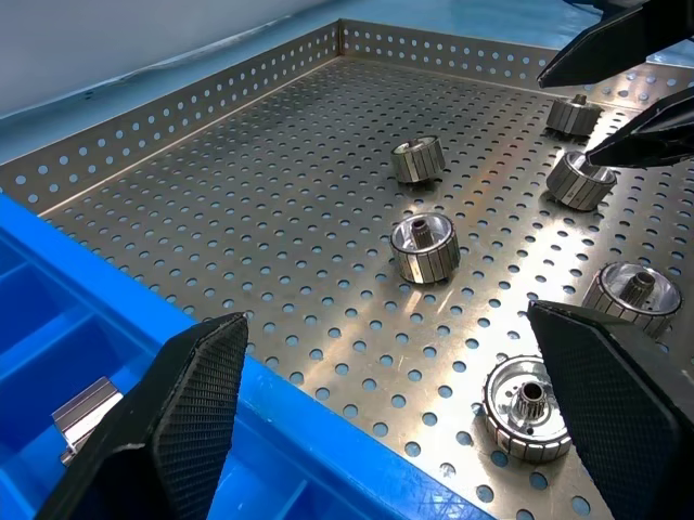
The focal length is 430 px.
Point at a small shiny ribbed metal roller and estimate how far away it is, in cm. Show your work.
Location: (418, 159)
Edges: (392, 166), (443, 153)
Span in the image = √((443 − 392)² + (166 − 153)²) = 53 px
Actual span ≈ 3.6 cm
Distance = focal length × actual span / span in the image = 430 × 3.6 / 53 = 29.2 cm
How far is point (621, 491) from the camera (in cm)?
6.9
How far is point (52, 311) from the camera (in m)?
0.222
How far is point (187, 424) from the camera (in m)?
0.069
